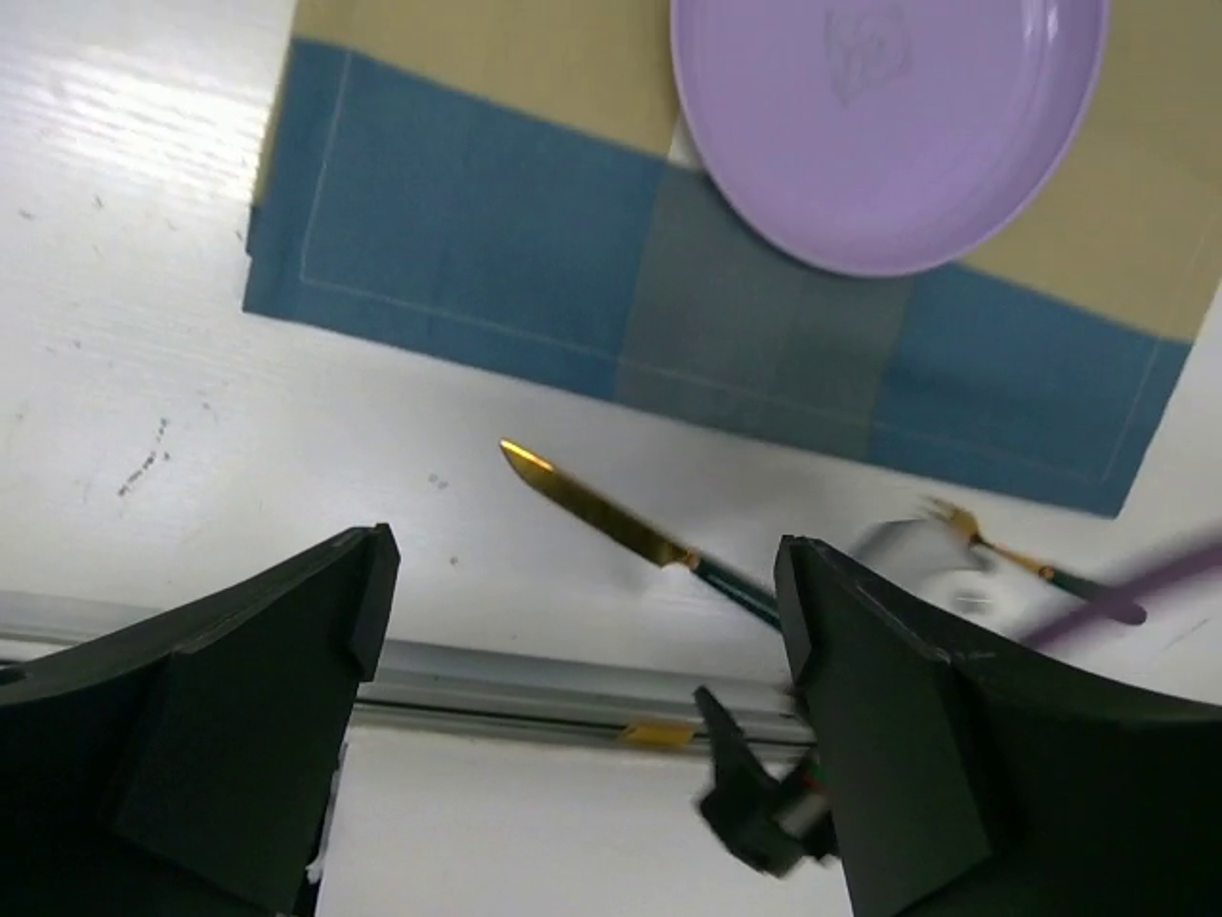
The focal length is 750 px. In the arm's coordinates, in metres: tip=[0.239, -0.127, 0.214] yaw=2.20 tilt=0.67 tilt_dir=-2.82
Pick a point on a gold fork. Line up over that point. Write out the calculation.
Gold fork: at (1012, 554)
Going straight down, the gripper lands at: (495, 391)
Error right in the picture ≈ 0.290 m
Error up in the picture ≈ -0.101 m
Picture right, in the arm's axes = (cos(yaw), sin(yaw)) = (cos(2.20), sin(2.20)) = (-0.589, 0.808)
Picture up, in the arm's axes = (-sin(yaw), cos(yaw)) = (-0.808, -0.589)
Move = error right · picture right + error up · picture up = 0.290 · (-0.589, 0.808) + (-0.101) · (-0.808, -0.589) = (-0.089, 0.294) m
New position = tip + move = (0.239, -0.127) + (-0.089, 0.294) = (0.150, 0.167) m
Distance to move = √((-0.089)² + 0.294²) = 0.307 m
Lined up already (within 0.02 m)? 0.307 ≥ 0.02, so no
